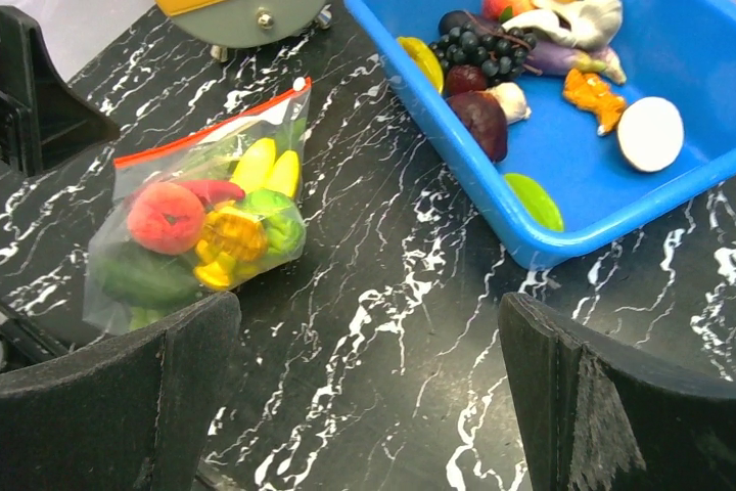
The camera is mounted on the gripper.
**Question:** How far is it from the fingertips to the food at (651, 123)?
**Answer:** ~44.3 centimeters

